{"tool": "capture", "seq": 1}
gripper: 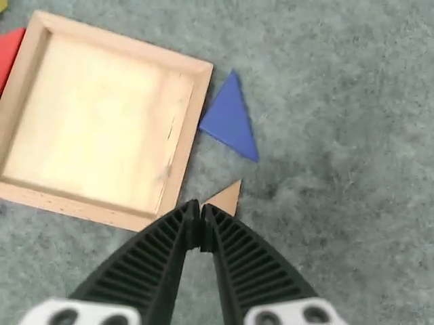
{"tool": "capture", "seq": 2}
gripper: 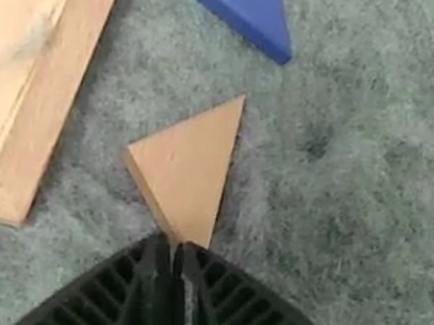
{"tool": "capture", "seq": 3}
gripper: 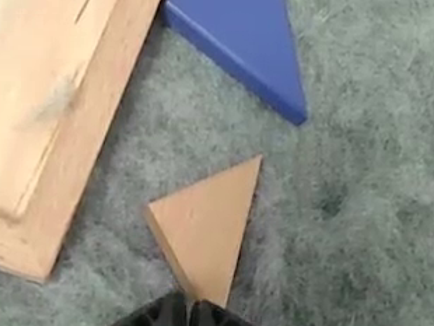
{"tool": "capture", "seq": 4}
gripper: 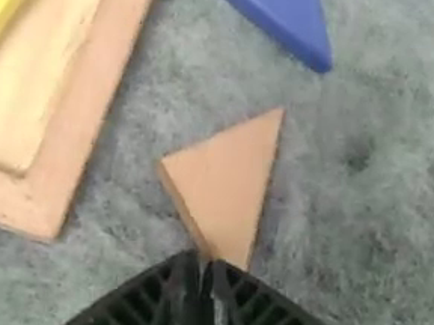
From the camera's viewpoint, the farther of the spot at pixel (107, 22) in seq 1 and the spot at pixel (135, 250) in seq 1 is the spot at pixel (107, 22) in seq 1.
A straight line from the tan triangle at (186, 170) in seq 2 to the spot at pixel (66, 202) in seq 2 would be 1.1 inches long.
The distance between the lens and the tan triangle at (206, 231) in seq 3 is 6.1 inches.
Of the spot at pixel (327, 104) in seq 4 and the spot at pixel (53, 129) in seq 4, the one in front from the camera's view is the spot at pixel (53, 129) in seq 4.
